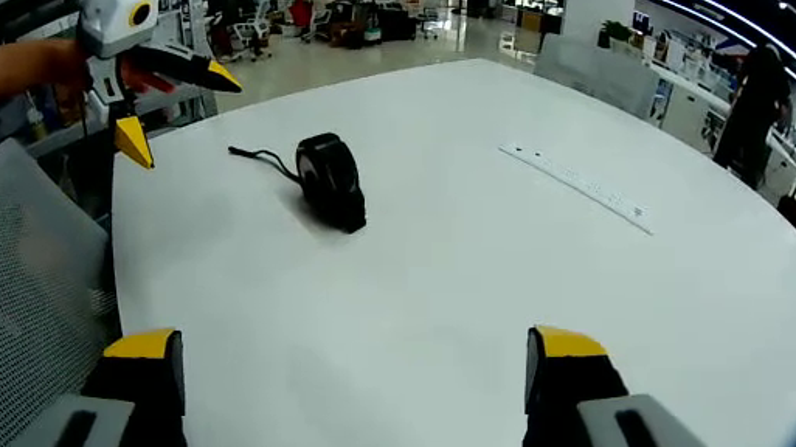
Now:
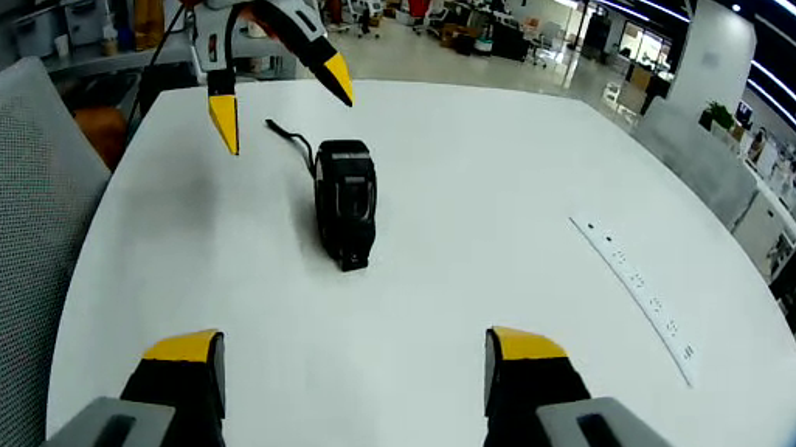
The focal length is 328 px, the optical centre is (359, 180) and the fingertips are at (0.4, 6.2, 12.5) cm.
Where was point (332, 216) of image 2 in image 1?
[330, 192]
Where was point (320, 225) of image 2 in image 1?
[316, 208]
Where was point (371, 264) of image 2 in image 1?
[368, 223]
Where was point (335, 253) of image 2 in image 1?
[338, 222]
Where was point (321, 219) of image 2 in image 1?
[316, 202]
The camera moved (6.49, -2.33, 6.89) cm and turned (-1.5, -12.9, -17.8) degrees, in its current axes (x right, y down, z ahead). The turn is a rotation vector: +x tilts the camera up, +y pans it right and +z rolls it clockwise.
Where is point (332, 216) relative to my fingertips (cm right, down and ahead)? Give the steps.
In image 1: (330, 192)
Lens distortion: small
With the camera's turn undone = (330, 192) rotated by (1.5, 12.9, 17.8) degrees = (402, 186)
Parallax in x = 402 − 332 = 70 px
Pixels from centre = 402 − 359 = 43 px
Depth = (focal length × move right − pixels from centre × move ahead) / parallax = (328 × 6.49 − 43 × 6.89) / 70 = (2128.72 − 296.27) / 70 = 1832.45 / 70 = 26.2 cm
Right of the camera = (x − centre x) × depth / focal length = (332 − 359) × 26.2 / 328 = -2.2 cm
Down from the camera = (y − centre y) × depth / focal length = (216 − 180) × 26.2 / 328 = 2.9 cm
From the fingertips = (right, down, depth) − fingertips = (-2.2, 2.9, 26.2) − (0.4, 6.2, 12.5) = (-2.6, -3.3, 13.7) cm
Between the fingers? no
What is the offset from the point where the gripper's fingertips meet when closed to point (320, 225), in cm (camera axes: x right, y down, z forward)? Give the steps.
In image 1: (316, 208)
Lens distortion: small
With the camera's turn undone = (316, 208) rotated by (1.5, 12.9, 17.8) degrees = (384, 196)
Parallax in x = 384 − 320 = 64 px
Pixels from centre = 384 − 359 = 25 px
Depth = (focal length × move right − pixels from centre × move ahead) / parallax = (328 × 6.49 − 25 × 6.89) / 64 = (2128.72 − 172.25) / 64 = 1956.47 / 64 = 30.6 cm
Right of the camera = (x − centre x) × depth / focal length = (320 − 359) × 30.6 / 328 = -3.6 cm
Down from the camera = (y − centre y) × depth / focal length = (225 − 180) × 30.6 / 328 = 4.2 cm
From the fingertips = (right, down, depth) − fingertips = (-3.6, 4.2, 30.6) − (0.4, 6.2, 12.5) = (-4.0, -2.0, 18.1) cm
Between the fingers? no
